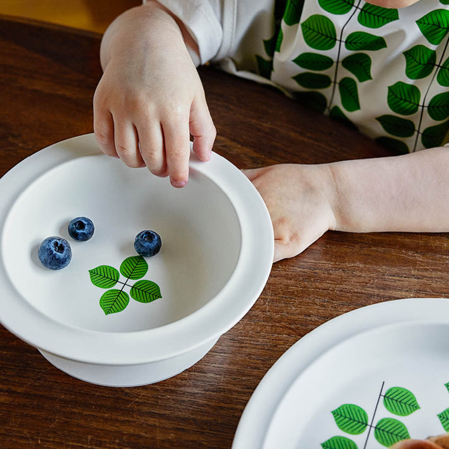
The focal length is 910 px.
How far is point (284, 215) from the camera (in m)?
0.525
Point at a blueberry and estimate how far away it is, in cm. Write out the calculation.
Position in the image: (55, 253)
Edges: (41, 242), (68, 263)
Apparent size = sqrt((68 - 41)^2 + (263 - 242)^2) = 34 px
Actual size: about 1.8 cm
Depth = focal length * actual size / apparent size = 910 * 1.8 / 34 = 48.2 cm
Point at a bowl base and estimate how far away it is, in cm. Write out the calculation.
Position in the image: (128, 370)
Edges: (50, 362), (212, 346)
Apparent size = sqrt((212 - 50)^2 + (362 - 346)^2) = 163 px
Actual size: about 8.1 cm
Depth = focal length * actual size / apparent size = 910 * 8.1 / 163 = 45.2 cm
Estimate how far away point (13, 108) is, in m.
0.576
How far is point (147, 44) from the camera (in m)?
0.556
